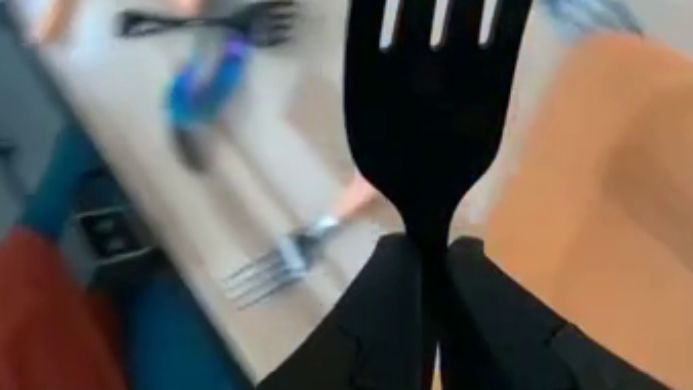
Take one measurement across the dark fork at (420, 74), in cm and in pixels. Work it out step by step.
Real size ≈ 2.6 cm
Edges: (346, 58), (508, 95)
Apparent size = √((508 − 346)² + (95 − 58)²) = 166 px
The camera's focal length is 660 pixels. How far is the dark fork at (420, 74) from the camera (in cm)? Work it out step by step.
Distance from the camera = focal length × real size / apparent size = 660 × 2.6 / 166 = 10.3 cm
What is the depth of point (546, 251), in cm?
27.3
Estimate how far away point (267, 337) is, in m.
0.400
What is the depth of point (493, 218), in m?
0.290
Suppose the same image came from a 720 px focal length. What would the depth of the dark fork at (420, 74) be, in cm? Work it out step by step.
Distance from the camera = focal length × real size / apparent size = 720 × 2.6 / 166 = 11.3 cm
